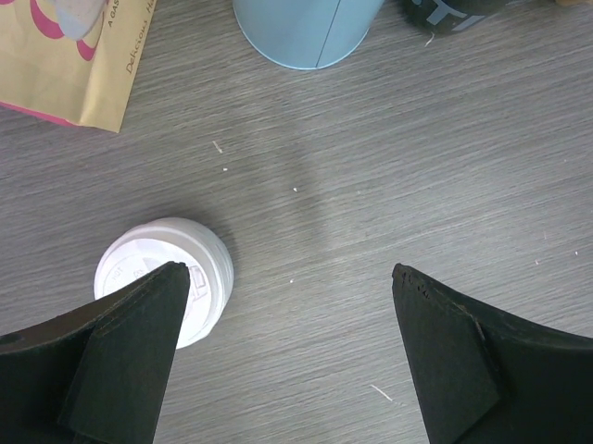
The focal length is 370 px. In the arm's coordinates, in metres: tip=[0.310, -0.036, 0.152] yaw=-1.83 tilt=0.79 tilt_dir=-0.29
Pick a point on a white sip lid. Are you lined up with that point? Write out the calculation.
White sip lid: pixel (157, 242)
Where the gripper would land if lowered straight down: (285, 231)
Error right in the picture ≈ -0.084 m
Error up in the picture ≈ -0.002 m
Picture right, in the arm's axes = (cos(yaw), sin(yaw)) = (cos(-1.83), sin(-1.83)) = (-0.256, -0.967)
Picture up, in the arm's axes = (-sin(yaw), cos(yaw)) = (0.967, -0.256)
Move = error right × picture right + error up × picture up = -0.084 × (-0.256, -0.967) + (-0.002) × (0.967, -0.256) = (0.020, 0.082) m
Target = tip + move = (0.310, -0.036) + (0.020, 0.082) = (0.330, 0.046) m
Distance to move = √(0.020² + 0.082²) = 0.084 m
Lined up (within 0.02 m)? 0.084 ≥ 0.02, so no
